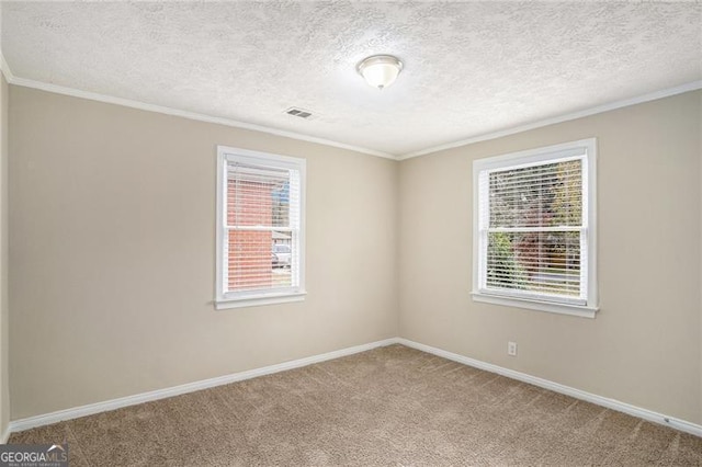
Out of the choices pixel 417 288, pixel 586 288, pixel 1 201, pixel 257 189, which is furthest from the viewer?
pixel 417 288

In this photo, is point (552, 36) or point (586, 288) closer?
point (552, 36)

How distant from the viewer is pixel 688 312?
9.26 ft

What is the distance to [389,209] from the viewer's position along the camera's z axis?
5141 mm

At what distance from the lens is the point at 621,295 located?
3.15 meters

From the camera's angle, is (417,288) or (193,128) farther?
(417,288)

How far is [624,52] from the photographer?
91.2 inches

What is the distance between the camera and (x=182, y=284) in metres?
3.47

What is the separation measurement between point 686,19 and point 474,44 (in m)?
1.04

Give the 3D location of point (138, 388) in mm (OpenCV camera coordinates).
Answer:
(-1798, 1315, 3242)

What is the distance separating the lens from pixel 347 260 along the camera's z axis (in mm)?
4699

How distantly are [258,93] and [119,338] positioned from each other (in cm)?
231

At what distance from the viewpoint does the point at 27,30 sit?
6.98ft

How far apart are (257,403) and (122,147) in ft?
7.98

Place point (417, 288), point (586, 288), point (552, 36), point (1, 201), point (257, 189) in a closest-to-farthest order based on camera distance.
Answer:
1. point (552, 36)
2. point (1, 201)
3. point (586, 288)
4. point (257, 189)
5. point (417, 288)

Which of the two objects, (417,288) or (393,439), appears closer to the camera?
(393,439)

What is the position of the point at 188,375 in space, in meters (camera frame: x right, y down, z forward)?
(-1.49, 1.30, 3.50)

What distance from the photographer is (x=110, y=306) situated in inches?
123

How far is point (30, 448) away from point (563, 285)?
4283mm

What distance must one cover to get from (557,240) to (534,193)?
1.70 ft

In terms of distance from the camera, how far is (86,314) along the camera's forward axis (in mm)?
3023

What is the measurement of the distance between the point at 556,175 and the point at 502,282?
3.93 feet

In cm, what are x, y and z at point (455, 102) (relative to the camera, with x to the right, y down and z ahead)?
(88, -110, 320)
